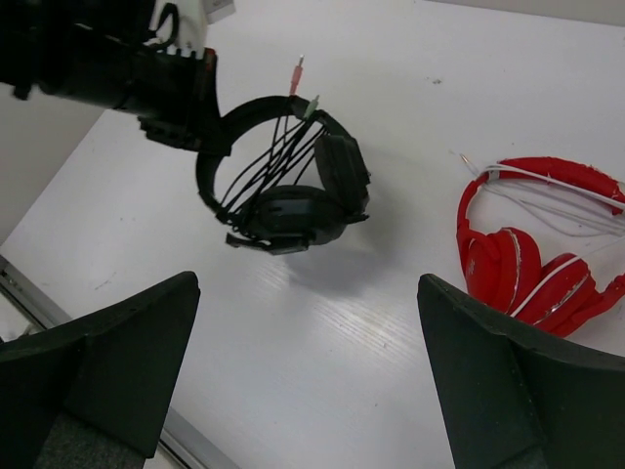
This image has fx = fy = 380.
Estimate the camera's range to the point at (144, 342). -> approx. 10.5 cm
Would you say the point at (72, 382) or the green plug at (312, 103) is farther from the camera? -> the green plug at (312, 103)
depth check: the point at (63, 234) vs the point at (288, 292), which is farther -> the point at (63, 234)
